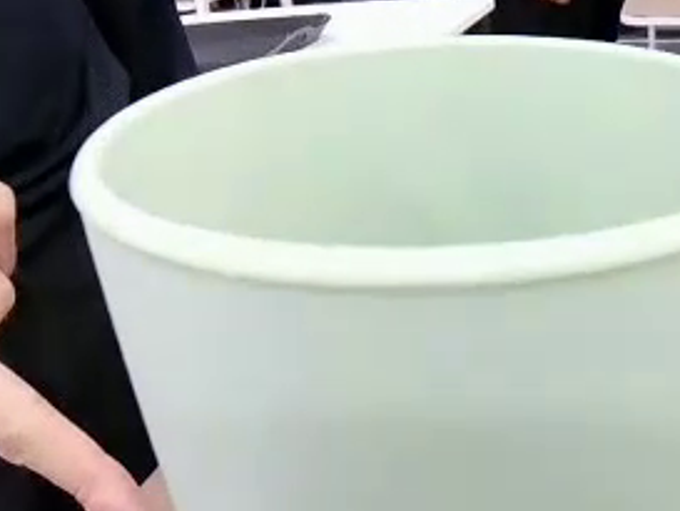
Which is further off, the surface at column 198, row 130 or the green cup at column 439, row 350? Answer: That's the surface at column 198, row 130.
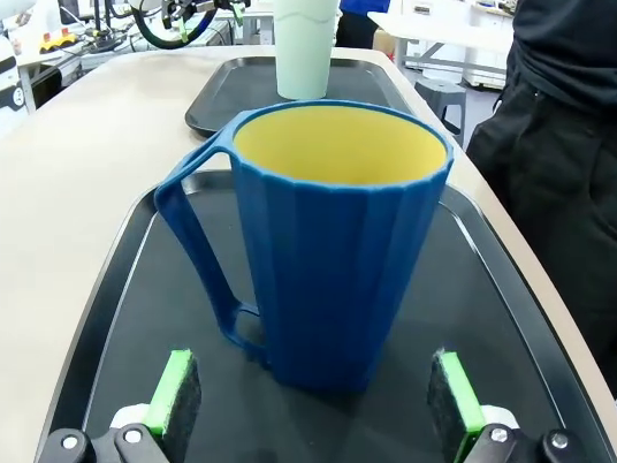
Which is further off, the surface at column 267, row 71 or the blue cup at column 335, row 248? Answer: That's the surface at column 267, row 71.
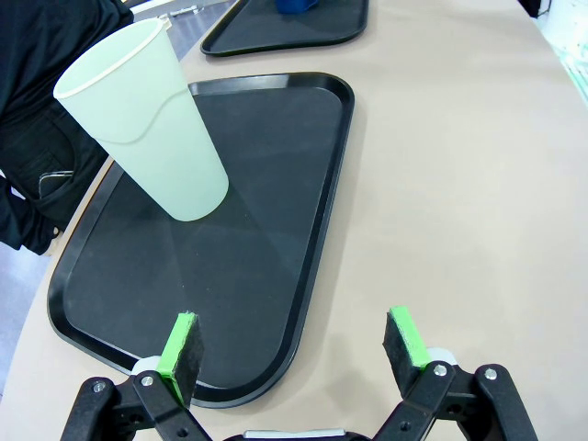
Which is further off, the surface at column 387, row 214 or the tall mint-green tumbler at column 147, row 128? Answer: That's the surface at column 387, row 214.
